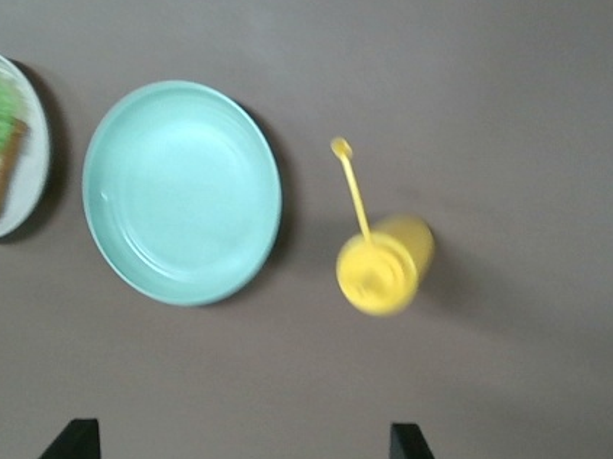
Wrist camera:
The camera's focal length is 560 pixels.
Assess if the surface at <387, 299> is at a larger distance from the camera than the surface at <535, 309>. No.
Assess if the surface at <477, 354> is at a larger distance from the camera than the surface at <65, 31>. No.
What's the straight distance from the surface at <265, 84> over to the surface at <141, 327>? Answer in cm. 26.8 cm.
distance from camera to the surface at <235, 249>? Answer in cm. 50.3 cm.
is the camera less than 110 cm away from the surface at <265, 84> Yes.
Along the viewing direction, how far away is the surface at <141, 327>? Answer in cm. 55.5 cm.
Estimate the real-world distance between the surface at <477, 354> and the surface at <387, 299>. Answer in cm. 17.3 cm.
